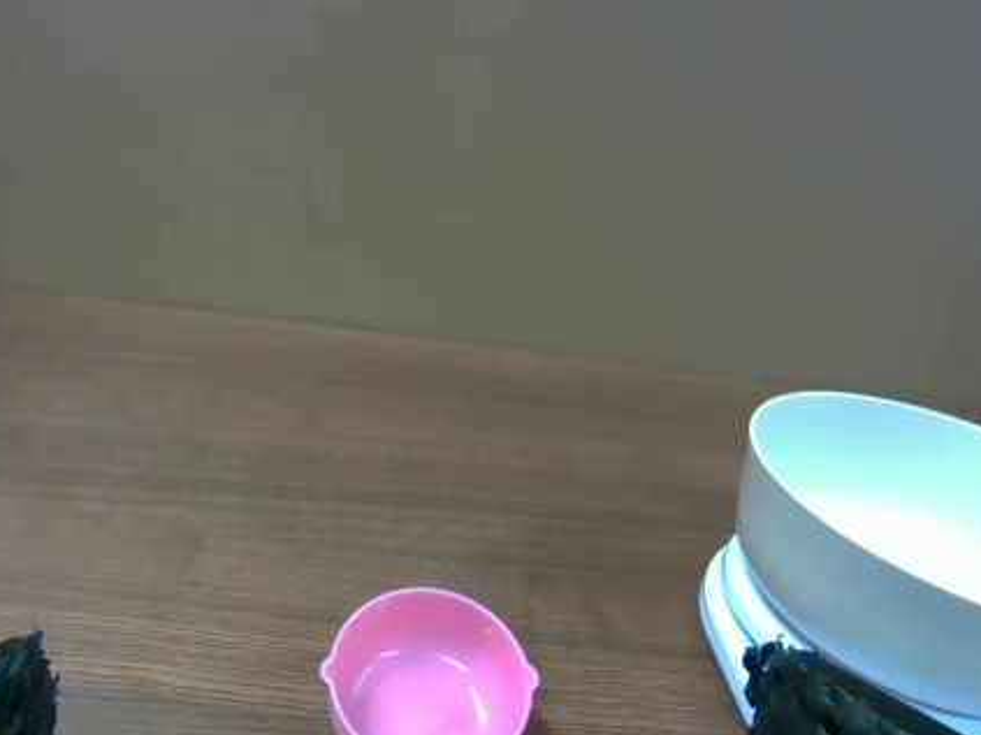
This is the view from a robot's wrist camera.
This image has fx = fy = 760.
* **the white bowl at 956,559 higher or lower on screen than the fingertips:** Higher
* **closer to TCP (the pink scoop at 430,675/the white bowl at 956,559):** The pink scoop
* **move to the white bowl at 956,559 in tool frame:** Right by 26.1 cm / down by 14.9 cm / forward by 22.5 cm
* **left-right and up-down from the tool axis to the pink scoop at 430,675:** Right by 0.5 cm / down by 15.3 cm
